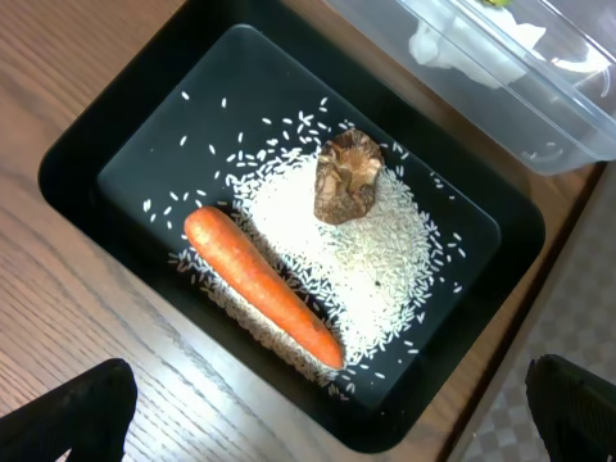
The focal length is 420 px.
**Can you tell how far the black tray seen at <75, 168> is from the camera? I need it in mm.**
I'd say 276 millimetres.

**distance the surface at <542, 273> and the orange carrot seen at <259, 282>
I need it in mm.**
Roughly 198 millimetres in a straight line.

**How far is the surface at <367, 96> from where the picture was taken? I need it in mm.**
It's 281 millimetres away.

